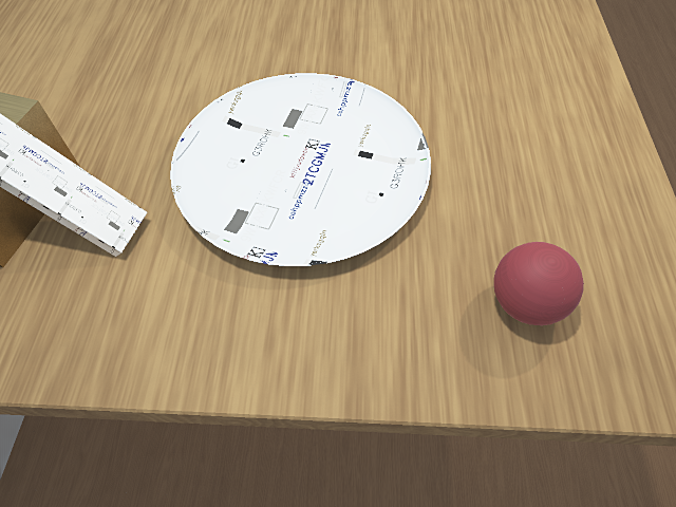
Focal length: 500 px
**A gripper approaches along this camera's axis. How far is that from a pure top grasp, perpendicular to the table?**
33 deg.

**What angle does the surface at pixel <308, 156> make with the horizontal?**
0 deg.

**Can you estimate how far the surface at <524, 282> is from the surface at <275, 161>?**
272 millimeters.

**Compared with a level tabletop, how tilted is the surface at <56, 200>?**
44 deg.

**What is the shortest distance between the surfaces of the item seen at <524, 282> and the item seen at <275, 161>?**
88 millimeters.

